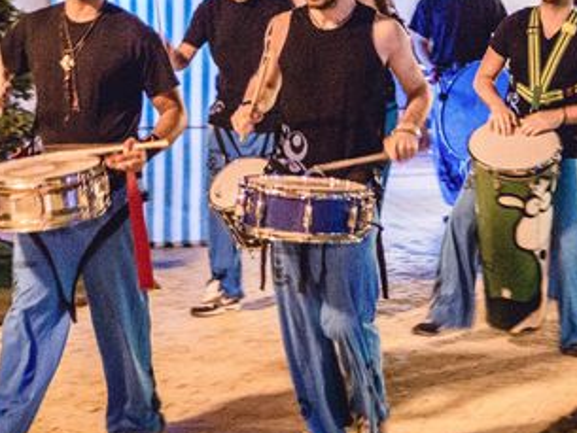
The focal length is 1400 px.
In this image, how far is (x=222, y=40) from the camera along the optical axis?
26.8 feet

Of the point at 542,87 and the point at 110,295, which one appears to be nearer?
the point at 110,295

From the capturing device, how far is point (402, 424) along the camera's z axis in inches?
242

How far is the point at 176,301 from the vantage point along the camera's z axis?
8.85 m

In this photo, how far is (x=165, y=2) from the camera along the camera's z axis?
11.2m

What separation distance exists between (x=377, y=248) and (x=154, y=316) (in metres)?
2.82

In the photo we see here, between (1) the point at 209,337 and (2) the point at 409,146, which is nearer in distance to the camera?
(2) the point at 409,146

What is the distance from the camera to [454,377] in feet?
22.8

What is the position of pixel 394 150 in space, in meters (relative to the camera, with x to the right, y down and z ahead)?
(0.39, -0.25, 5.19)

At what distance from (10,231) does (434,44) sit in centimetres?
614

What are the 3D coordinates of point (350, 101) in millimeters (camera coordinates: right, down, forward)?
(239, -443, 5352)

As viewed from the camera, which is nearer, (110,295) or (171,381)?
(110,295)

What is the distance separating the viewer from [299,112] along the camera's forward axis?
5425 millimetres

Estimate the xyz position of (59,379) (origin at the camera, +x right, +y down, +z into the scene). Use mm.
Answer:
(-1103, 784, 6851)

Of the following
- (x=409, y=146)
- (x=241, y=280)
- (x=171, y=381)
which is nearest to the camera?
(x=409, y=146)

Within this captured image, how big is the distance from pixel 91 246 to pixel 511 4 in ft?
39.4

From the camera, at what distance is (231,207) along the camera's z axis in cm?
579

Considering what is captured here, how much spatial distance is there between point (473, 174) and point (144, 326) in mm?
2114

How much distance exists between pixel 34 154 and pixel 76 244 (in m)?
0.45

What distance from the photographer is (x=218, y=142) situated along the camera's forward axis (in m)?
8.29

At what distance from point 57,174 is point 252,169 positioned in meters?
1.34

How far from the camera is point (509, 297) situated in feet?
22.8

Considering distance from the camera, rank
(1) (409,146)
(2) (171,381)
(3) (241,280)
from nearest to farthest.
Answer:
(1) (409,146) < (2) (171,381) < (3) (241,280)
